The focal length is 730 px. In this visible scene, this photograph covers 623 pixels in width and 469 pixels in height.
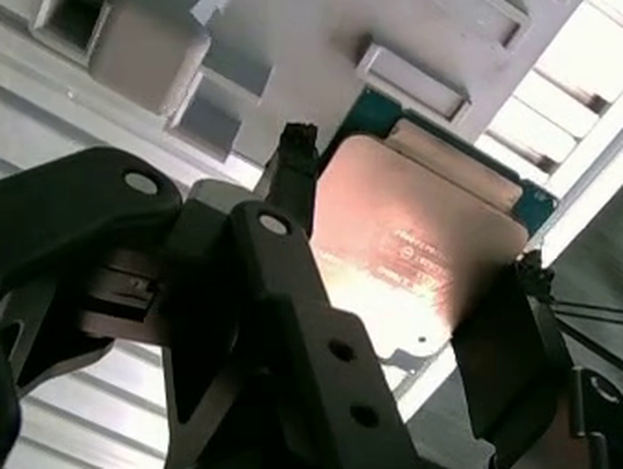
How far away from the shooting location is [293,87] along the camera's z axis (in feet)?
1.222

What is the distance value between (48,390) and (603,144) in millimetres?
383

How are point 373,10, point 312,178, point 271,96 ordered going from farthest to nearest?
point 271,96, point 373,10, point 312,178

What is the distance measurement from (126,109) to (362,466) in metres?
0.349

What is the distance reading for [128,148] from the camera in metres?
0.404

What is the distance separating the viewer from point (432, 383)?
0.468 metres

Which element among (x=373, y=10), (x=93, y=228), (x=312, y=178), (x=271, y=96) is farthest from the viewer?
(x=271, y=96)

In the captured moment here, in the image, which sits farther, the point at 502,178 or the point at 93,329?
the point at 502,178

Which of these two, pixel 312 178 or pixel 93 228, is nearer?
pixel 93 228

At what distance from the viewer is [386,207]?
0.139 metres

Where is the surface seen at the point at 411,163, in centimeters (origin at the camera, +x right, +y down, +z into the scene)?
(1.8, -1.3, 13.4)

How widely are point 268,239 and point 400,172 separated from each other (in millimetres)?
40

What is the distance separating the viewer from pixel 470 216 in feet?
0.456

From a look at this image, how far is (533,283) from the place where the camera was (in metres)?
0.141

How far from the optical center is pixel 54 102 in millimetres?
392

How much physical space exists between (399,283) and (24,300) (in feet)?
0.261

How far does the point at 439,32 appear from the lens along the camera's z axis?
353mm

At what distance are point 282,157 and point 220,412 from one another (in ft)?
0.186

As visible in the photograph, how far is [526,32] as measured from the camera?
34.1 cm

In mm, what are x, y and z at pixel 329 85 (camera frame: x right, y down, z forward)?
(9, -73, 370)

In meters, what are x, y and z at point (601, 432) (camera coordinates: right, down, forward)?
(0.041, 0.028, 0.100)

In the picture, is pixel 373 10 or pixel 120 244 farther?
pixel 373 10

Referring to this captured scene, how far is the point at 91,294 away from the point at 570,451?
2.77 inches
